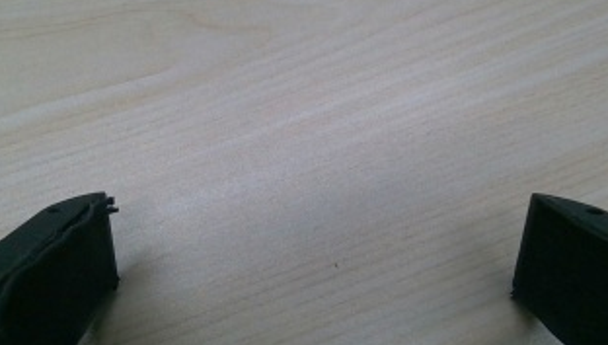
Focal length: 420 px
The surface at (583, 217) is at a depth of 77 millimeters.
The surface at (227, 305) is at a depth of 97 millimeters.
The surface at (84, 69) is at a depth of 128 millimeters.
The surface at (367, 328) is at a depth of 97 millimeters.
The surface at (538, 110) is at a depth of 127 millimeters.
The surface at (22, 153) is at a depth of 113 millimeters.
